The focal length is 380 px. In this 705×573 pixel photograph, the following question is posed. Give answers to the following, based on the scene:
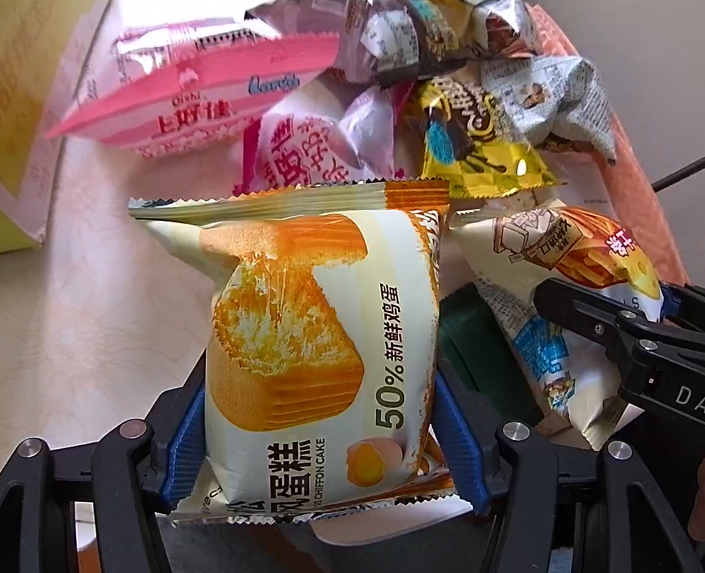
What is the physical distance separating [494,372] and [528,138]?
0.146 metres

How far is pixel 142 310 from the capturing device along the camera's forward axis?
0.151 m

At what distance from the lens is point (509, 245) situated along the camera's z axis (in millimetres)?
155

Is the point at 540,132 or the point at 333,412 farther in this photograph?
the point at 540,132

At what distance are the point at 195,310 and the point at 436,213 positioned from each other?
11.2 cm

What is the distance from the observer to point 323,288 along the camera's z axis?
0.083 m

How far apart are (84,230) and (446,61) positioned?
21.3cm

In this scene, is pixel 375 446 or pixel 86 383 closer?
pixel 375 446

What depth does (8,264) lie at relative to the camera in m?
0.129

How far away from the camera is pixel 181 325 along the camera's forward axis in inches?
6.15

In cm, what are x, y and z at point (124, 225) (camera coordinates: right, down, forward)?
(-10.7, -2.8, 15.3)

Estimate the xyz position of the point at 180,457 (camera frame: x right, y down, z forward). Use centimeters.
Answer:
(-3.6, 3.8, 6.9)

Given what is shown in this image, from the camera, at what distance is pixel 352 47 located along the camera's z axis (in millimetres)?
181

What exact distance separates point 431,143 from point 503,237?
0.059 m

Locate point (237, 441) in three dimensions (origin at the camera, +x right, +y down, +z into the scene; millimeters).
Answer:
(-27, 37, 81)

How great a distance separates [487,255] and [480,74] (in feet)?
0.600

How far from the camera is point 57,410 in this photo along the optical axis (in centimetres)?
12.7

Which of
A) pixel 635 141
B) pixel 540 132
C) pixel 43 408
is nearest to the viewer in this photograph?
pixel 43 408

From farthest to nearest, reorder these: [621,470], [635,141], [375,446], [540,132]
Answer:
[635,141], [540,132], [375,446], [621,470]

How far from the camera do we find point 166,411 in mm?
78

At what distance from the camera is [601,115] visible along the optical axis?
187 mm

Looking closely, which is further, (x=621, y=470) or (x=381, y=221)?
(x=381, y=221)
